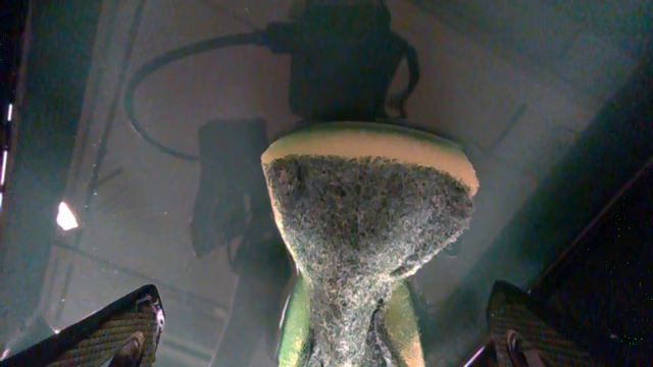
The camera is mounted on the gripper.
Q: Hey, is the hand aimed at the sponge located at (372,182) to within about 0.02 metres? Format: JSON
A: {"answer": false}
